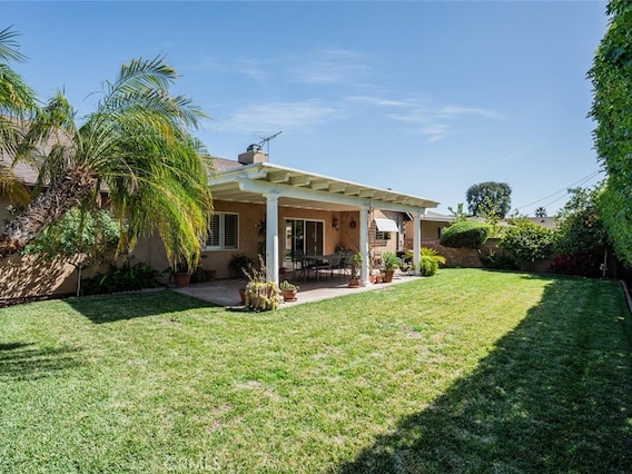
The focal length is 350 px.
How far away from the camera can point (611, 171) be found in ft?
19.7

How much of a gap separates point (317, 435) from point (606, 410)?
3.65 metres

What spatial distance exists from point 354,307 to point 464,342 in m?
3.57

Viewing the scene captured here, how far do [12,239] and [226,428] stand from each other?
5.35 m

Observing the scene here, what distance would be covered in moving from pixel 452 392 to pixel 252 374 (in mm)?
2912

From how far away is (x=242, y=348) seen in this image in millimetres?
6463

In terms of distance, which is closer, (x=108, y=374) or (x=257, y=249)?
(x=108, y=374)

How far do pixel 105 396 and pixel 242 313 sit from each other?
4701mm

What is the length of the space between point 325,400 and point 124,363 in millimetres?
3537

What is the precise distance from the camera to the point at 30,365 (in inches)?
222

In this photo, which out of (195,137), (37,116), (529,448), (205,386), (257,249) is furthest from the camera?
(257,249)

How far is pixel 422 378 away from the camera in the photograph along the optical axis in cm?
524

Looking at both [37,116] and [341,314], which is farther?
[341,314]

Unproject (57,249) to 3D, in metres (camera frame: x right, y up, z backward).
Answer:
(-7.89, -0.39, -10.45)

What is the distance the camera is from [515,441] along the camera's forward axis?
3.69 meters

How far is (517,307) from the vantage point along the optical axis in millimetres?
10361

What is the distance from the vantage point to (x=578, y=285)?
1506cm

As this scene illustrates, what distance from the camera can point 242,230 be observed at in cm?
1613

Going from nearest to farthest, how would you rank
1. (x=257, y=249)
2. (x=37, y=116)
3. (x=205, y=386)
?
1. (x=205, y=386)
2. (x=37, y=116)
3. (x=257, y=249)

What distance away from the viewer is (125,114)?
6760mm

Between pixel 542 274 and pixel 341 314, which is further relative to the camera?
pixel 542 274

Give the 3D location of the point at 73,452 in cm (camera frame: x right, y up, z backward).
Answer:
(-240, -214, -340)

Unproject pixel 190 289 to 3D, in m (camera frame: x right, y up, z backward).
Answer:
(-4.65, -1.96, -12.79)
